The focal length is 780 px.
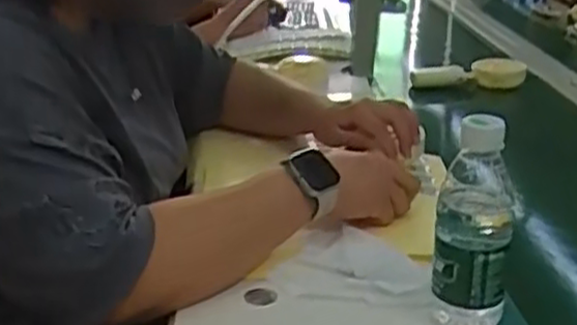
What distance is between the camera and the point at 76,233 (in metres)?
0.639

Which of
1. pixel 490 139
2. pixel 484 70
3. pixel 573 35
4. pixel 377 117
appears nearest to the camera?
pixel 490 139

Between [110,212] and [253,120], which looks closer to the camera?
[110,212]

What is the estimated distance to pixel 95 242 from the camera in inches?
24.89

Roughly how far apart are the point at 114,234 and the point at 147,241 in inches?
1.16

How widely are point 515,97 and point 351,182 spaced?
67.4cm

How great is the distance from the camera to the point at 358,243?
29.98 inches

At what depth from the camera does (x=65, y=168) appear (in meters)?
0.652

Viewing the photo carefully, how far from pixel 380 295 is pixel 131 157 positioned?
0.945 feet

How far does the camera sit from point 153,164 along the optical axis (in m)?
0.926

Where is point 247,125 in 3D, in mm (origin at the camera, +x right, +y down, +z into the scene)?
(-59, -53, 1114)

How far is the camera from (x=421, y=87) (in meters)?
1.292

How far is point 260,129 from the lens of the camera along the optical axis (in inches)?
44.29

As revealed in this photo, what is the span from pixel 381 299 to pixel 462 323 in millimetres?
72

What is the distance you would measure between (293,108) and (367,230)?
295 mm

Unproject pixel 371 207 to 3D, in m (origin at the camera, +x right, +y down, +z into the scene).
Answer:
(0.080, 0.044, 0.760)

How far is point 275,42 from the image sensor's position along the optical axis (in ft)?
4.571

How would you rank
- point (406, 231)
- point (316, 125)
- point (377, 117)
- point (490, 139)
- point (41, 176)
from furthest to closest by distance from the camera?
point (316, 125), point (377, 117), point (406, 231), point (41, 176), point (490, 139)

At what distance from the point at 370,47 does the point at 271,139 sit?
27.9 cm

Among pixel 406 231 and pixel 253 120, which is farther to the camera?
pixel 253 120

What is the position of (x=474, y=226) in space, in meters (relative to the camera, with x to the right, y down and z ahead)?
(0.152, 0.052, 0.639)

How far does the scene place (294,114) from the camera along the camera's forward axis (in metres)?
1.062

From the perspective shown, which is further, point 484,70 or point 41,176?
point 484,70
